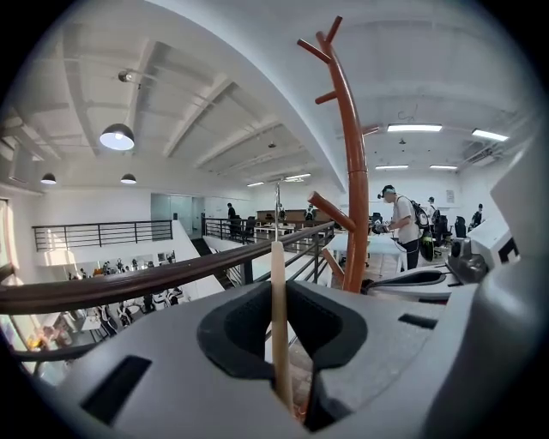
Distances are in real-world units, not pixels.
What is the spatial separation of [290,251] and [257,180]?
13.598 ft

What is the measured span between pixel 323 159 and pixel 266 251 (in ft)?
6.860

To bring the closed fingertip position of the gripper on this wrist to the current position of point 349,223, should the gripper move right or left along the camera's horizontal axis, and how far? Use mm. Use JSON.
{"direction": "right", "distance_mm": 102}

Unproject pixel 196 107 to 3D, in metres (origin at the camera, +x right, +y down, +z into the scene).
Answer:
(-1.843, -2.557, 2.165)

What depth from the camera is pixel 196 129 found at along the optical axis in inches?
120.20

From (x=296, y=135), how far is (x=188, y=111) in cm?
289.9

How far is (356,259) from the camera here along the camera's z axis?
18.3 centimetres

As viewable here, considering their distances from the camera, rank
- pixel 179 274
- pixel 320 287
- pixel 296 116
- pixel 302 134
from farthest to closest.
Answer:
pixel 302 134, pixel 296 116, pixel 179 274, pixel 320 287

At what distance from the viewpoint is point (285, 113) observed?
1.085 m

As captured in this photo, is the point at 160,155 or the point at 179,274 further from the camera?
the point at 160,155

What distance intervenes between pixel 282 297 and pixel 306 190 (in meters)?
5.990

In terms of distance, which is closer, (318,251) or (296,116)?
(296,116)

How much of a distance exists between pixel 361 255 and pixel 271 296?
0.162m

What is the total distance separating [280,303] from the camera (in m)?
0.098

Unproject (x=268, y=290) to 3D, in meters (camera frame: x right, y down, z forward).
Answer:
(-0.006, 0.059, 0.097)

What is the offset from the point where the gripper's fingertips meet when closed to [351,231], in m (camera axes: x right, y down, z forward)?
(0.110, -0.031, 0.076)

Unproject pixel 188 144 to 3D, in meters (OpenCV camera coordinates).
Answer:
(-3.076, -2.590, 3.694)

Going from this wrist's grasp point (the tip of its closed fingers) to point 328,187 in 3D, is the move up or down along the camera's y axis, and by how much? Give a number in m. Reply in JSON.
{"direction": "up", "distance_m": 1.405}

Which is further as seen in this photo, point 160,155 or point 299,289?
point 160,155

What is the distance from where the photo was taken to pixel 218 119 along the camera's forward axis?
2789 mm

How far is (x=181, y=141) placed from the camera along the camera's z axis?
3453mm

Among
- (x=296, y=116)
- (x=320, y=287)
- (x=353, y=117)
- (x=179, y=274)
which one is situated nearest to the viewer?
(x=320, y=287)

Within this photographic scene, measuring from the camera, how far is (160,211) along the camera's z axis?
4247mm

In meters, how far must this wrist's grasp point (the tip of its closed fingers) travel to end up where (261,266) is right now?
3.797

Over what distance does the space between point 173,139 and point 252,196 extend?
4.227 m

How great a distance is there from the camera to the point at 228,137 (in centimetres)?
365.3

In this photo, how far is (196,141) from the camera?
11.801 feet
